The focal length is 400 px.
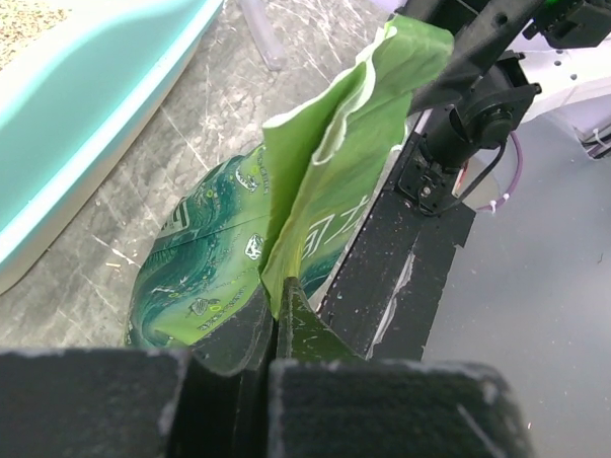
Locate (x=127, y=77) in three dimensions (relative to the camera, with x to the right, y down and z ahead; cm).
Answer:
(-13.9, -11.8, 30.7)

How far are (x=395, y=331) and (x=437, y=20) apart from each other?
0.929 ft

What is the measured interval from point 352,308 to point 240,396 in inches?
14.48

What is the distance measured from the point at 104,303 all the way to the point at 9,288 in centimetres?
7.2

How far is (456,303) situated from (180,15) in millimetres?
407

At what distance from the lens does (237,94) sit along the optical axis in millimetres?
485

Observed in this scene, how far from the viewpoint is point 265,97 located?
0.498 metres

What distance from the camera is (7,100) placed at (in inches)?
8.39

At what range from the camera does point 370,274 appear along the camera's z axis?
0.432 metres

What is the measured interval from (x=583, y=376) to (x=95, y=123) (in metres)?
0.576

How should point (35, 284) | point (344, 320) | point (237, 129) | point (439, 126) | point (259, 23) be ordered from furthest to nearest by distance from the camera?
1. point (259, 23)
2. point (439, 126)
3. point (237, 129)
4. point (344, 320)
5. point (35, 284)

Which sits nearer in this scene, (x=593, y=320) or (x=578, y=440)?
(x=578, y=440)

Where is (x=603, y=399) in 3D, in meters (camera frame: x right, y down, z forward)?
(0.351, 0.201, 0.463)

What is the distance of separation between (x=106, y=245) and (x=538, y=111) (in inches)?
18.45

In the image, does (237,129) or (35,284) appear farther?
(237,129)

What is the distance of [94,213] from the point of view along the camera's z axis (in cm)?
36.1

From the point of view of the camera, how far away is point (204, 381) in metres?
0.041

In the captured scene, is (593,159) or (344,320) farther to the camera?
(593,159)

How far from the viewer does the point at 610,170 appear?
694mm

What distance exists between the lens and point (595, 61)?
421mm

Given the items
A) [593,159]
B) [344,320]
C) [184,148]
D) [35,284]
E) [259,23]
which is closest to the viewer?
[35,284]

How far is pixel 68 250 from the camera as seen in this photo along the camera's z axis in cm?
33.8

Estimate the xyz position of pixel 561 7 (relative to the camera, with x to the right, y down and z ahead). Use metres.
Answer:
(0.197, -0.170, 0.308)
